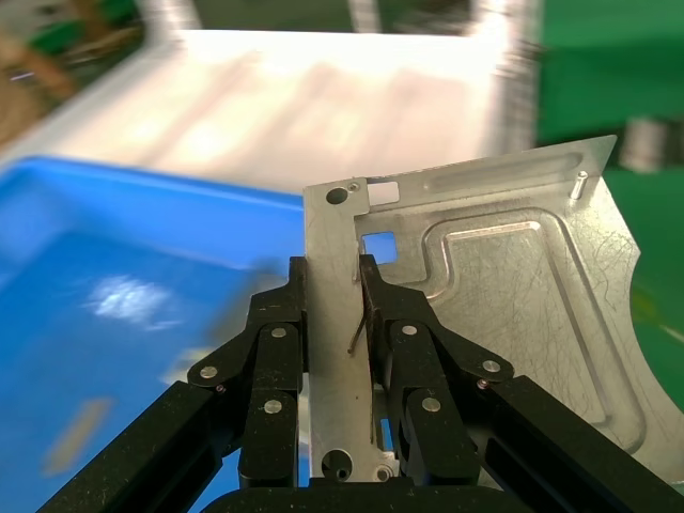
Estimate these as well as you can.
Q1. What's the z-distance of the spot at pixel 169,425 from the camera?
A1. Close to 8.8 centimeters.

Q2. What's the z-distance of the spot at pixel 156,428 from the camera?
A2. Close to 8.7 centimeters.

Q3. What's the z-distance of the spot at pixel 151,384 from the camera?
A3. Close to 31.2 centimeters.

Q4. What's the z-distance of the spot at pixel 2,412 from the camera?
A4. Close to 30.4 centimeters.

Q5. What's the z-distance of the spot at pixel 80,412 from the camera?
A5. Close to 30.1 centimeters.

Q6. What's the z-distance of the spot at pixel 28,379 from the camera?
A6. Close to 31.9 centimeters.

